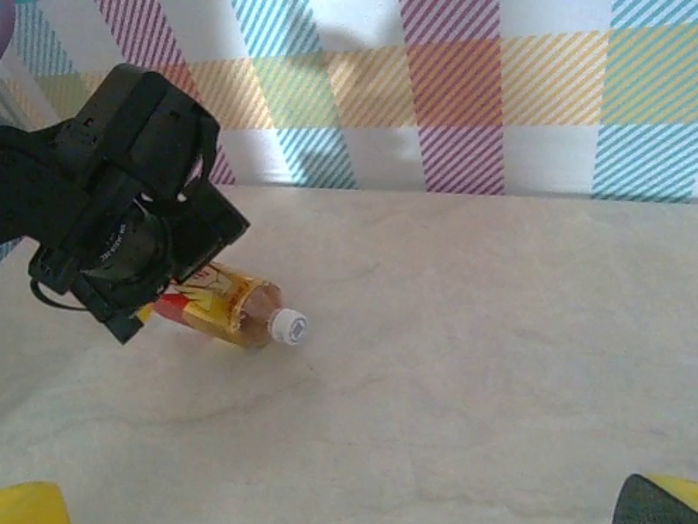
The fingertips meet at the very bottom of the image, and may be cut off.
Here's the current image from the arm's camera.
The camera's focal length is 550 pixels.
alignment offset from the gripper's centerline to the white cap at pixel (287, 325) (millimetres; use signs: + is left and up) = (42, -159)
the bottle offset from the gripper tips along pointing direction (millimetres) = 377
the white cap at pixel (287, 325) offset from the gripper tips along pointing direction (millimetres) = 352
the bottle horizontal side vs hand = left
